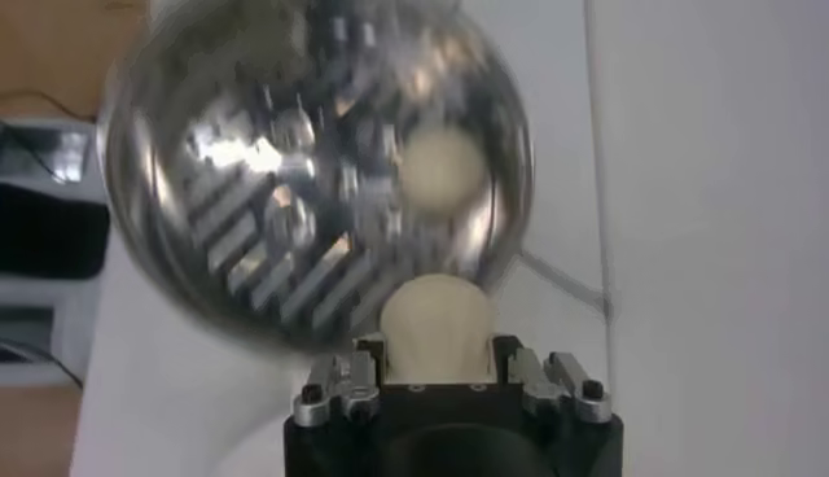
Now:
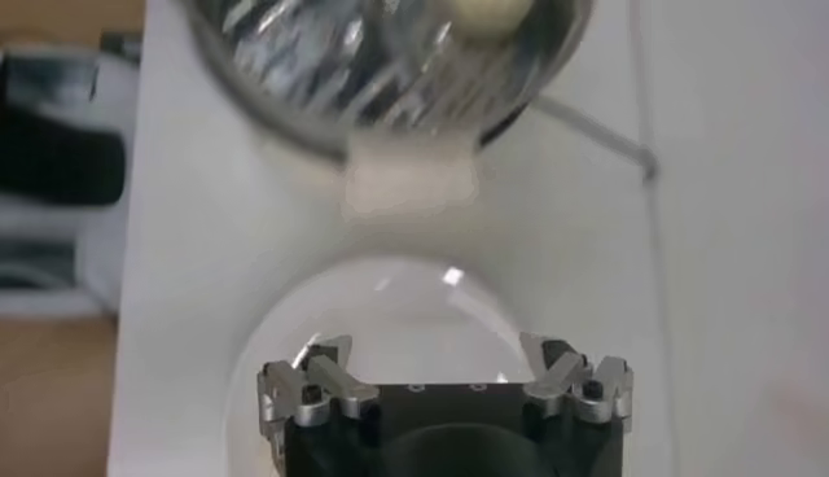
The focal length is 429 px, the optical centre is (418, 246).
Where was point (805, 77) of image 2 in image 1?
[770, 185]
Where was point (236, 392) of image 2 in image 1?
out of view
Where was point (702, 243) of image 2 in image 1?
[671, 355]
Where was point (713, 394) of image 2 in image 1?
out of view
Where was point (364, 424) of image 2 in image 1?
on the gripper
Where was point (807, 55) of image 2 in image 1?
[772, 164]
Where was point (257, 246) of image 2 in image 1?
[220, 367]
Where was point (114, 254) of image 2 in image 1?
[93, 322]
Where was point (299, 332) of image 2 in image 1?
[258, 459]
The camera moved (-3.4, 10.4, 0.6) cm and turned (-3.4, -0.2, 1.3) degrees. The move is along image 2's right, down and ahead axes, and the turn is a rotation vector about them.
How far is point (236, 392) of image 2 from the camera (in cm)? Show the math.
Same point in image 1: out of view, so can't triangulate
Depth ≈ 40.2 cm
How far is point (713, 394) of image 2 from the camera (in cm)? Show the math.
Same point in image 1: out of view, so can't triangulate
Depth ≈ 50.3 cm
